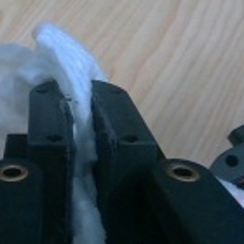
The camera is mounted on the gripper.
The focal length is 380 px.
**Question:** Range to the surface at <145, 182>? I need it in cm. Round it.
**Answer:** Approximately 8 cm

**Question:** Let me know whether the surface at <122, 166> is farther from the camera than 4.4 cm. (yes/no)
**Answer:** Yes

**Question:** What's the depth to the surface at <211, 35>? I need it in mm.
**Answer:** Approximately 309 mm

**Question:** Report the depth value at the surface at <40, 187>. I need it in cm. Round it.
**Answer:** Approximately 7 cm

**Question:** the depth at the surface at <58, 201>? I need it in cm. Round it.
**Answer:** Approximately 8 cm

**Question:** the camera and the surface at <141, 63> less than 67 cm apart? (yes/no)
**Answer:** Yes

